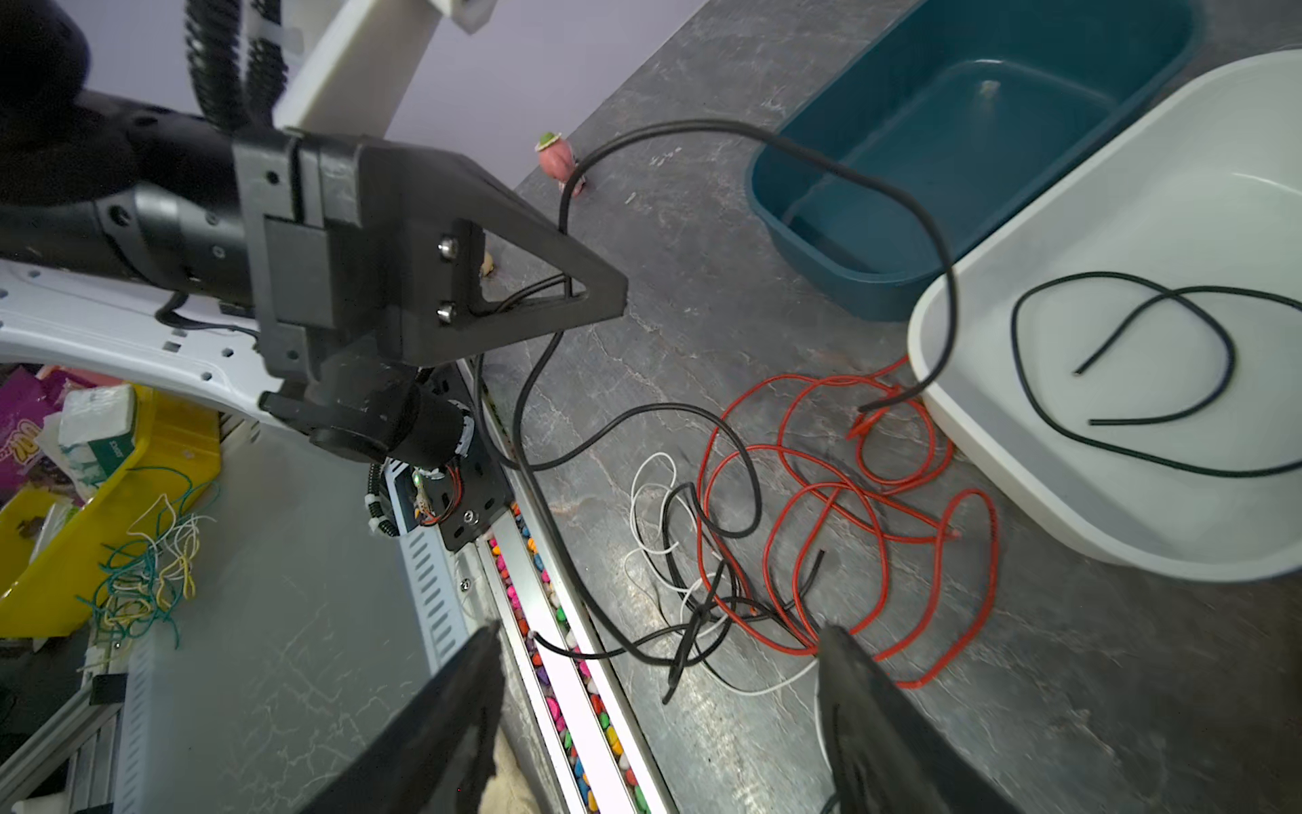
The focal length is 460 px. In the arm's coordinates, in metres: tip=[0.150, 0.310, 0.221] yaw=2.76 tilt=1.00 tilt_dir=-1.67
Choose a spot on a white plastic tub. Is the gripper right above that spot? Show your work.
White plastic tub: at (1182, 205)
Going straight down, the gripper lands at: (797, 642)
Error right in the picture ≈ 0.255 m
Error up in the picture ≈ 0.213 m
Picture right, in the arm's axes = (cos(yaw), sin(yaw)) = (cos(2.76), sin(2.76)) = (-0.928, 0.372)
Picture up, in the arm's axes = (-sin(yaw), cos(yaw)) = (-0.372, -0.928)
Move = error right × picture right + error up × picture up = 0.255 × (-0.928, 0.372) + 0.213 × (-0.372, -0.928) = (-0.316, -0.103) m
New position = tip + move = (0.150, 0.310) + (-0.316, -0.103) = (-0.166, 0.207) m
Distance to move = √((-0.316)² + (-0.103)²) = 0.332 m
Lined up (within 0.02 m)? 0.332 ≥ 0.02, so no
